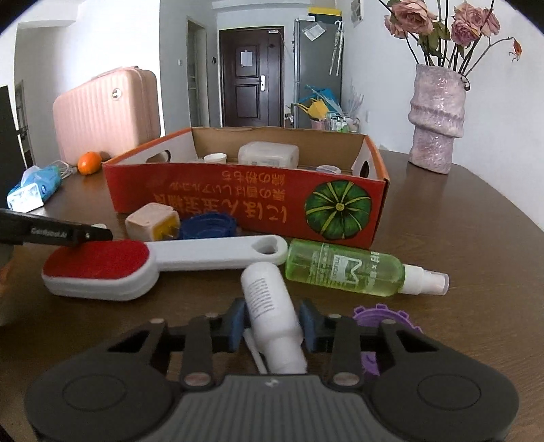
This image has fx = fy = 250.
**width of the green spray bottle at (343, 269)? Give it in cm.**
Approximately 3.0 centimeters.

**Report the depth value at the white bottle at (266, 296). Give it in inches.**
About 5.2 inches from the camera.

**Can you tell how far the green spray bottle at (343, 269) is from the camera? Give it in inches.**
The green spray bottle at (343, 269) sits about 6.7 inches away.

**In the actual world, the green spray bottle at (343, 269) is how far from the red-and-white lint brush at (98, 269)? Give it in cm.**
Somewhere around 18.7 centimeters.

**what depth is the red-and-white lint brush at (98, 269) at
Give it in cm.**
Maybe 16.4 centimeters.

